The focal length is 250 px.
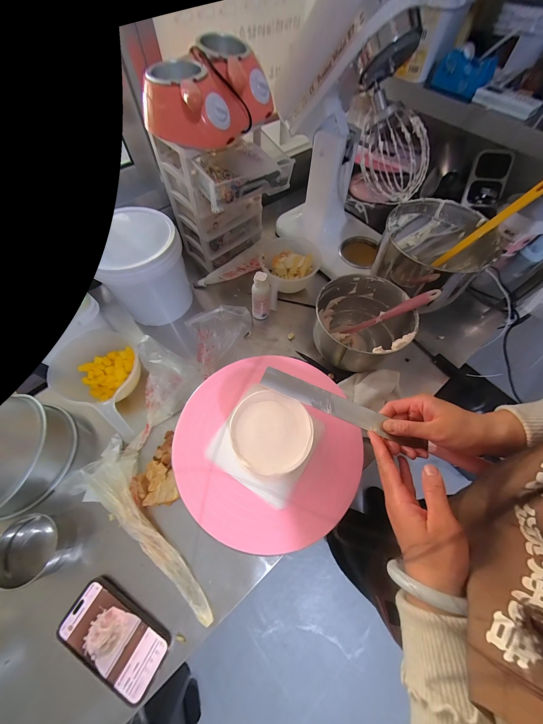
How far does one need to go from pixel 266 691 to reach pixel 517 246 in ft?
5.303

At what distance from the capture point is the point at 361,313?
62.8cm

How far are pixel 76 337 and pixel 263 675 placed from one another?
1228 mm

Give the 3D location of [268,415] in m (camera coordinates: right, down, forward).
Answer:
(-0.004, 0.073, 0.337)

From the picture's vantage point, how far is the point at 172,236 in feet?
1.717

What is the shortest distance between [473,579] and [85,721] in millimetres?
552

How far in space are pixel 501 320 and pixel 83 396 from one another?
41.60 inches

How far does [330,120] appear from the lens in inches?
22.25

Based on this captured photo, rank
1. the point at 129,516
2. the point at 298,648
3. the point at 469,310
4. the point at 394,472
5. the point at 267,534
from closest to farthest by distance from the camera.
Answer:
the point at 394,472 → the point at 267,534 → the point at 129,516 → the point at 469,310 → the point at 298,648

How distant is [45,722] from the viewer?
346 mm

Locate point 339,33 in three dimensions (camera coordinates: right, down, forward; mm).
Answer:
(124, -596, 452)

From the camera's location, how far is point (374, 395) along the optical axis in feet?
1.655

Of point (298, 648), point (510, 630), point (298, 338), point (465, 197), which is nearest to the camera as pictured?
point (510, 630)

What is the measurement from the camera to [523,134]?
52.2 cm

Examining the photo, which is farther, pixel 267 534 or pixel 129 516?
pixel 129 516

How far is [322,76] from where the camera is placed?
0.501m

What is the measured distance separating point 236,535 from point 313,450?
0.156 meters

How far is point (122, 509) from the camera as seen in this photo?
416 millimetres

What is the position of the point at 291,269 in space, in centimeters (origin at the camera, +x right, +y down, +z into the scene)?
(5.5, -24.7, 66.5)

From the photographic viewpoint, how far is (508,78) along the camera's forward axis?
0.518m

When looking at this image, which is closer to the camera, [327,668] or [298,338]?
[298,338]

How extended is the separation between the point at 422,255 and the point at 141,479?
830 mm
